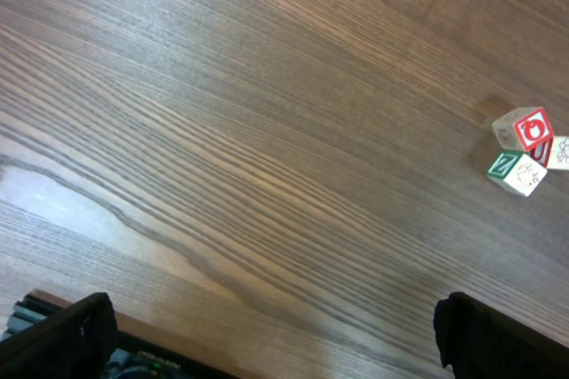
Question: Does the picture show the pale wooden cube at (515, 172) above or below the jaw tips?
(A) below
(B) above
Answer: B

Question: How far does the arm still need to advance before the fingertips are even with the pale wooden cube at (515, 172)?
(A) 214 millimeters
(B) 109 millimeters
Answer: A

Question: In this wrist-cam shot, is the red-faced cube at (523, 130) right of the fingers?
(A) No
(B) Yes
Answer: B

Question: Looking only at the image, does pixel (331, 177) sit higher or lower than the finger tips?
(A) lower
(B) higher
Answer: B

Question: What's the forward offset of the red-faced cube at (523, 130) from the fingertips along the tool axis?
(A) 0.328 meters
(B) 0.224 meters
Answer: B

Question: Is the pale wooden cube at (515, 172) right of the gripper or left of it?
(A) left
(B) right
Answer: B

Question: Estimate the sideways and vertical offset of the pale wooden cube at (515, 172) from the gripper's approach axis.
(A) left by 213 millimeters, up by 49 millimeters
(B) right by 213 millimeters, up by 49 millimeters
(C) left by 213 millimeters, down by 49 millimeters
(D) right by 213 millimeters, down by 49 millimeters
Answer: D

